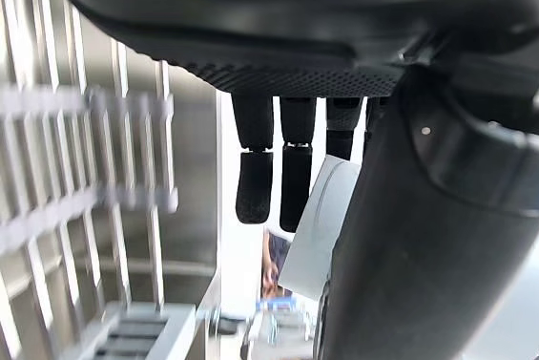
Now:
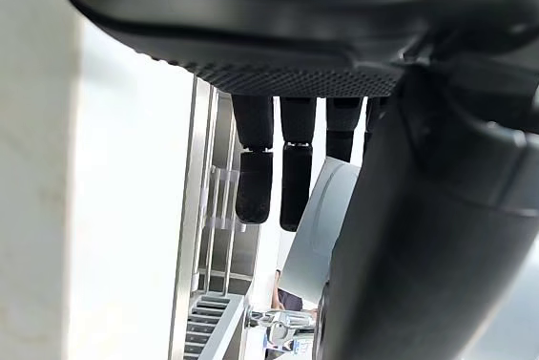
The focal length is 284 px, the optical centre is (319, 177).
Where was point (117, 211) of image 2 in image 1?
out of view
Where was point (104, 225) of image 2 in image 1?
out of view
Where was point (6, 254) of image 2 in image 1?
out of view
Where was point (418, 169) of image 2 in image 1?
on the gripper
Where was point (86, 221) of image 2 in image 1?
out of view
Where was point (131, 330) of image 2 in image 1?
out of view
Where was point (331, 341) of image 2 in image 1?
on the gripper
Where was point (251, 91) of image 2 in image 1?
on the gripper
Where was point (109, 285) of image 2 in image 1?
out of view
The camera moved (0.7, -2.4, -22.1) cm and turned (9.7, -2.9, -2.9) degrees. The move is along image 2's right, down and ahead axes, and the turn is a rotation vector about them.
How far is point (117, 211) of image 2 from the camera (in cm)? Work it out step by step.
Match in image 1: out of view, so can't triangulate
Estimated depth ≈ 14.2 cm
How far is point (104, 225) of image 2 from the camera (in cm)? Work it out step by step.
Match in image 1: out of view, so can't triangulate
Estimated depth ≈ 13.5 cm
